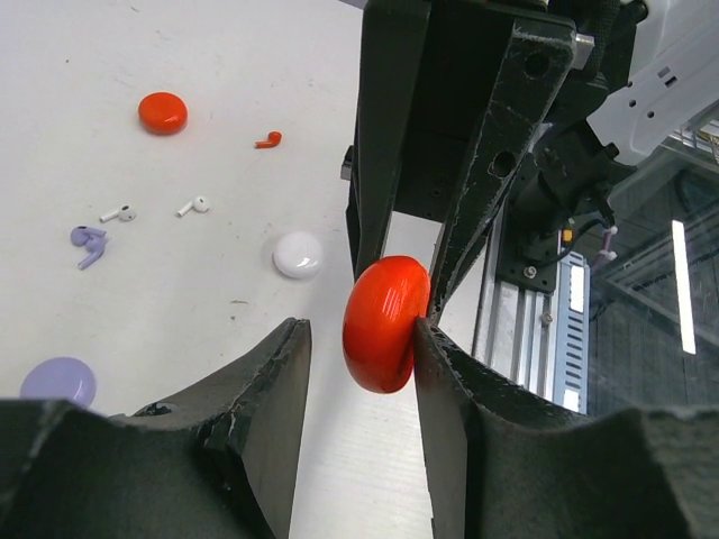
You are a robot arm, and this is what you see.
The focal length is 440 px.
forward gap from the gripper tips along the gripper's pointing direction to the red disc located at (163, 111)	35 cm.
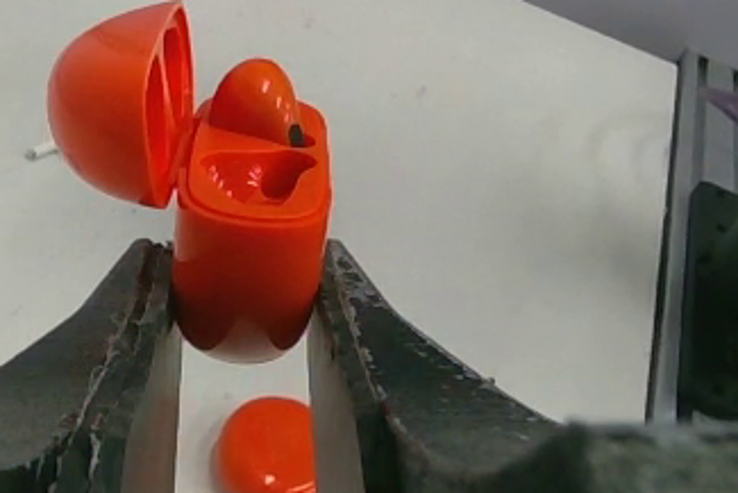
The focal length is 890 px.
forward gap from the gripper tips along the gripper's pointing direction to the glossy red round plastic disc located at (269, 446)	5 cm.
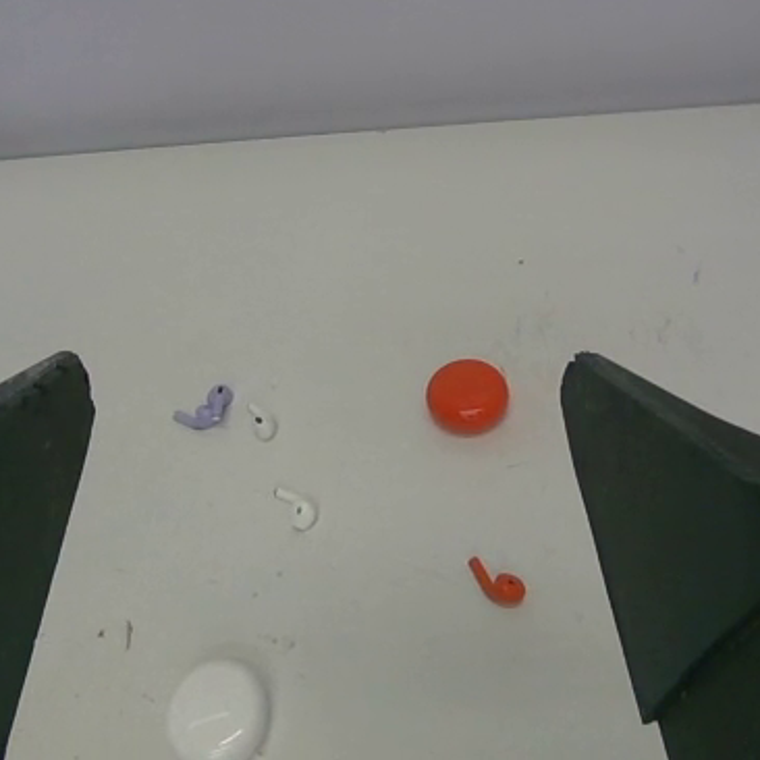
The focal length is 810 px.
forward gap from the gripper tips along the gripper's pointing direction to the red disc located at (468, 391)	17 cm.
